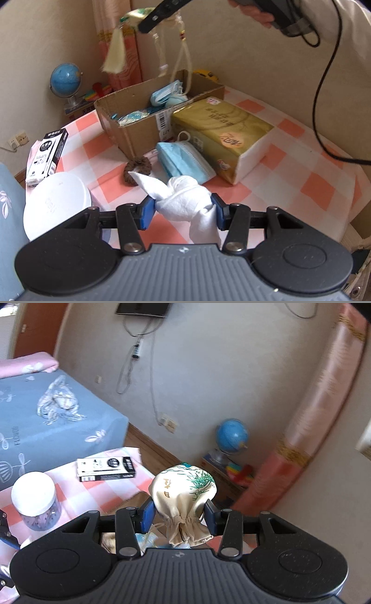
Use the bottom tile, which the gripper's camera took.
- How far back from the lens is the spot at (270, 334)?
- 736 millimeters.
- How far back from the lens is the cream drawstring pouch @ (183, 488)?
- 131 millimeters.
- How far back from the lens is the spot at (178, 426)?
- 1333 millimeters.
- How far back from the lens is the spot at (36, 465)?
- 566 millimeters.
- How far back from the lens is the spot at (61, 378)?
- 777 millimeters.
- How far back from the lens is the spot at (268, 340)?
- 764 millimeters.
